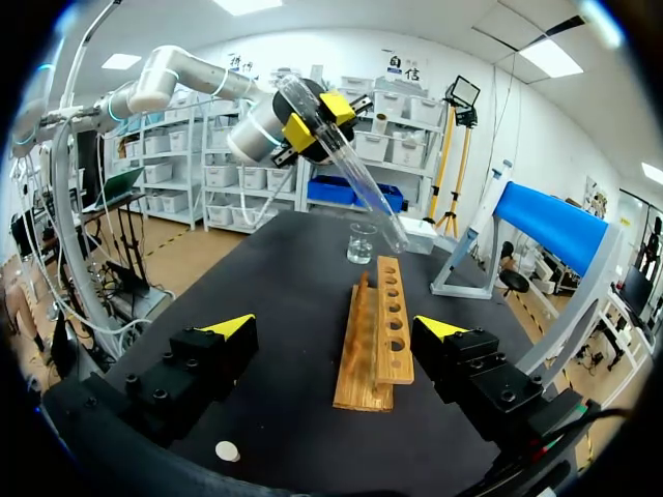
further back: the point at [276, 267] or the point at [174, 224]	The point at [174, 224]
measured depth of the point at [274, 183]	203 centimetres
the rack @ [378, 331] camera depth	21 centimetres
